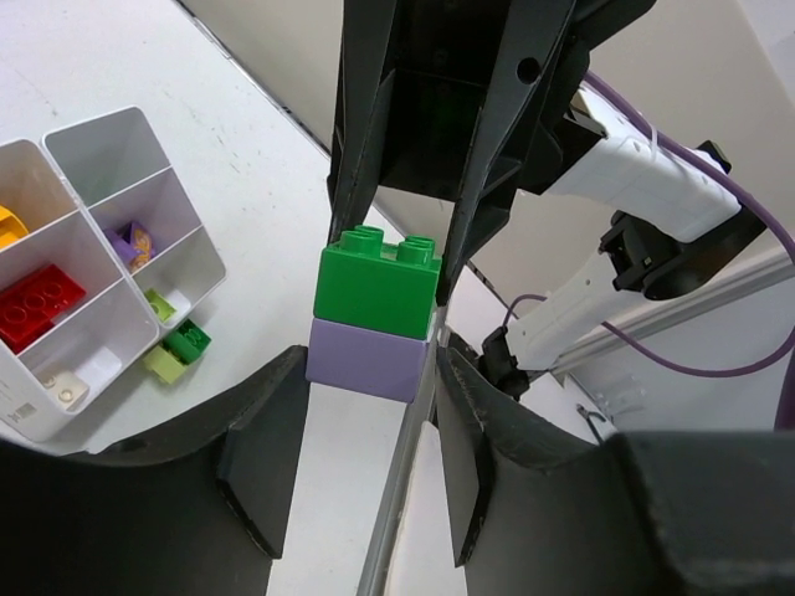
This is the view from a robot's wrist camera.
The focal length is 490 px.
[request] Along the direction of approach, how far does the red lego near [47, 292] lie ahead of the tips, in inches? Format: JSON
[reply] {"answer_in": 6.0}
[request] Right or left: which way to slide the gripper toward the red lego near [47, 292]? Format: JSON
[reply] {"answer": "left"}
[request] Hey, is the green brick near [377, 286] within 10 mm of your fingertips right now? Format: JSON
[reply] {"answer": false}
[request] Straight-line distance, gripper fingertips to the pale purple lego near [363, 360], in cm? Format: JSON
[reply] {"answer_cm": 1.7}
